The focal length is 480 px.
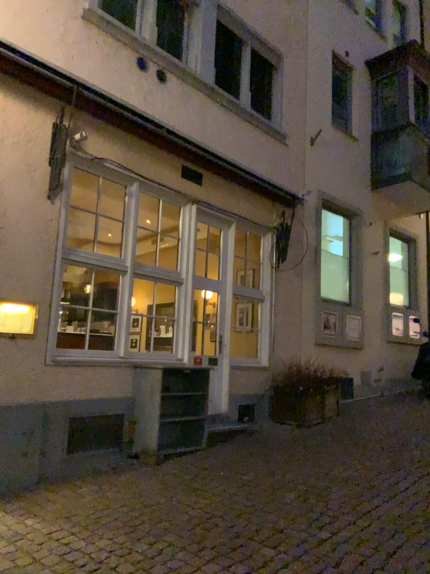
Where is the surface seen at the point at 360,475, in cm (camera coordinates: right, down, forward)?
(127, 169, 415)

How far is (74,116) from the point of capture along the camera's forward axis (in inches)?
183

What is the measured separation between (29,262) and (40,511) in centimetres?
202

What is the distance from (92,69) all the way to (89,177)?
1.05m

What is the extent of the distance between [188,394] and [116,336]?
0.95 m

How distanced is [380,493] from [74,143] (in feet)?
13.5

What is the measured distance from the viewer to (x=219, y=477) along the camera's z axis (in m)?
4.15

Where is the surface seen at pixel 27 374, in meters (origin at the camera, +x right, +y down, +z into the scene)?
(-1.63, 0.81, 4.15)

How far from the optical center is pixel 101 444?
4637mm

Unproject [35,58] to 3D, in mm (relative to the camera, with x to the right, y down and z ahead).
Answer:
(-1633, -2036, 4371)

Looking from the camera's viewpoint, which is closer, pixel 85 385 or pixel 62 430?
pixel 62 430

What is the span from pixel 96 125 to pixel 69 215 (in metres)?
0.95

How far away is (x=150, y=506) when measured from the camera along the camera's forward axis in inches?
138

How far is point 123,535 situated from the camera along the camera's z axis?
306 cm

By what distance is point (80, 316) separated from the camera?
4.69 meters

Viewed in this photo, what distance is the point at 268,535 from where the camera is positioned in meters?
3.07

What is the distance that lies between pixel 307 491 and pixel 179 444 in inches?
56.9

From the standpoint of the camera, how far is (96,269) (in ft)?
15.8

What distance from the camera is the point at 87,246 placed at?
4.91 metres
